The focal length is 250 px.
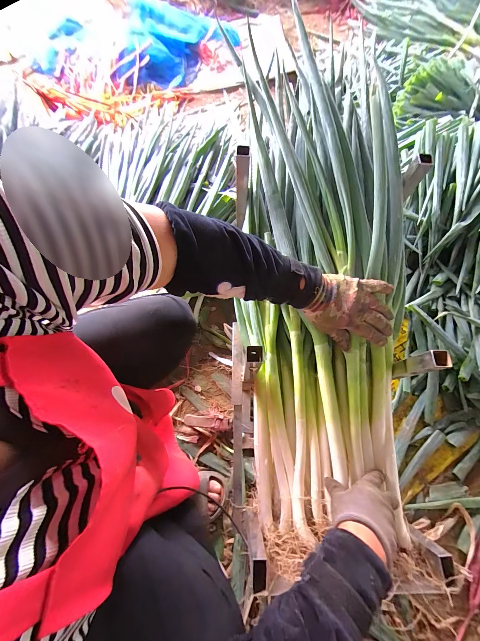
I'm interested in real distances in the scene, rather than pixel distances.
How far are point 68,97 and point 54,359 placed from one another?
4.215ft

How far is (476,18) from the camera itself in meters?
1.285

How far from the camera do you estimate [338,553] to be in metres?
0.277

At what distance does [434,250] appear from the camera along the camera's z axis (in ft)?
2.521

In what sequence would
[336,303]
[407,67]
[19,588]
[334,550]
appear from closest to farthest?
[19,588] → [334,550] → [336,303] → [407,67]

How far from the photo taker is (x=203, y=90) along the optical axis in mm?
1255

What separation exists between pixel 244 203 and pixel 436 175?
2.135 feet

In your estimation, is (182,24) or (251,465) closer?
(251,465)

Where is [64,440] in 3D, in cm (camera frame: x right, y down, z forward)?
(-14.9, 10.3, 21.9)

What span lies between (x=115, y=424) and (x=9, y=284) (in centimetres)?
15.0

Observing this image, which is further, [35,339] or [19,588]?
[35,339]

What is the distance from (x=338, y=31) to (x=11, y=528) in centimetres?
252.6

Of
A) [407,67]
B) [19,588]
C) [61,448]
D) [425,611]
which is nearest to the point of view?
[19,588]

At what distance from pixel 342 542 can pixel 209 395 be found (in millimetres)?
524

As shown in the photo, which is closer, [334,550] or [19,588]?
[19,588]

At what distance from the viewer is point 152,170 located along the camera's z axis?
0.957 metres

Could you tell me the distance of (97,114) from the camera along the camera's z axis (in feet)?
3.464

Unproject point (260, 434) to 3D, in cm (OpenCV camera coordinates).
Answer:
(4.2, 22.5, 49.2)

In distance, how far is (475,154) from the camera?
733mm

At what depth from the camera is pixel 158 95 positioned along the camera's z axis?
114.0cm

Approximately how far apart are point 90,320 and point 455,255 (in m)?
0.988

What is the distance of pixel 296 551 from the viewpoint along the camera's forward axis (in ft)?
1.260

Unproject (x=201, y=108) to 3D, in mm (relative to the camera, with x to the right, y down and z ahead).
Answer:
(-170, -964, 1187)
